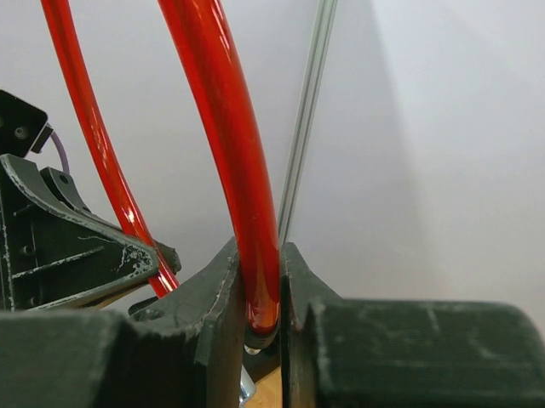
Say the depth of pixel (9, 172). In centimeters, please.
21.2 centimeters

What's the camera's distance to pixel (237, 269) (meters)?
0.108 meters

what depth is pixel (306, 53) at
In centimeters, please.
89.3 centimeters

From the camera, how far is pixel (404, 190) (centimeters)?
78.0 centimeters

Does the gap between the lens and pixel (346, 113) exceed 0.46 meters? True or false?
true

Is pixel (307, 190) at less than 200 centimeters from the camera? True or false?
true

